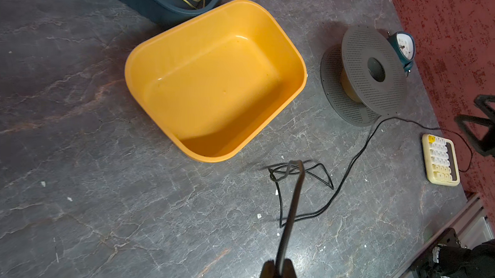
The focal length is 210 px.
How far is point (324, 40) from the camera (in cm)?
49.3
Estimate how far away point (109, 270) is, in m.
0.243
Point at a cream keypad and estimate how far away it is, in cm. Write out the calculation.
Location: (440, 159)
Edge pixels: (437, 136), (444, 185)
Span in pixels = sqrt((444 - 437)^2 + (185 - 136)^2) = 49 px
Real span: about 12.6 cm
Distance from the camera = focal length * real span / span in pixels = 210 * 12.6 / 49 = 54.0 cm
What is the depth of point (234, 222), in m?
0.316
